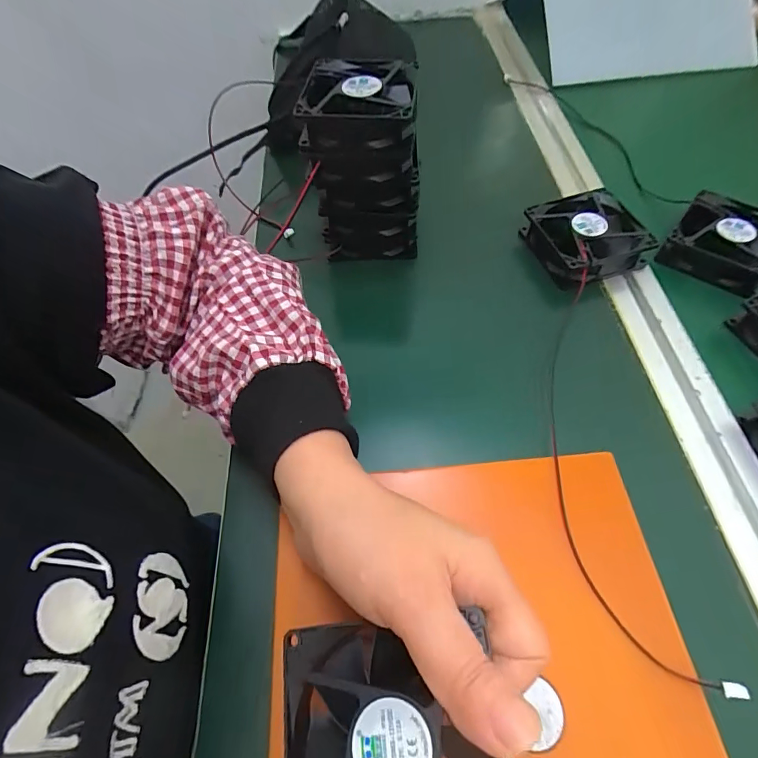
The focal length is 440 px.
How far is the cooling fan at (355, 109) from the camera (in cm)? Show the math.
Endpoints: (293, 109), (416, 109)
Actual size: about 9.0 cm
Apparent size = 416 - 293 = 123 px
Distance from the camera = focal length * actual size / apparent size = 440 * 9.0 / 123 = 32.2 cm
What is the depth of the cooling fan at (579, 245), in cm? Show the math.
Endpoints: (519, 231), (657, 245)
Actual size: about 11.8 cm
Apparent size = sqrt((657 - 519)^2 + (245 - 231)^2) = 139 px
Distance from the camera = focal length * actual size / apparent size = 440 * 11.8 / 139 = 37.4 cm
